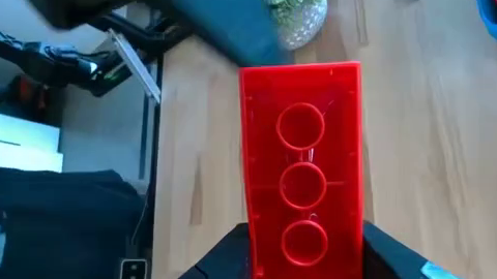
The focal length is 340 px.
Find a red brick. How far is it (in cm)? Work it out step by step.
Location: (301, 179)
Edges: (245, 186), (362, 180)
Apparent size = √((362 − 245)² + (186 − 180)²) = 117 px
Physical size ≈ 3.1 cm
Distance = focal length × physical size / apparent size = 340 × 3.1 / 117 = 9.0 cm
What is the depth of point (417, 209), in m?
0.313
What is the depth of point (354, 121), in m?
0.089
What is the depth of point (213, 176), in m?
0.508
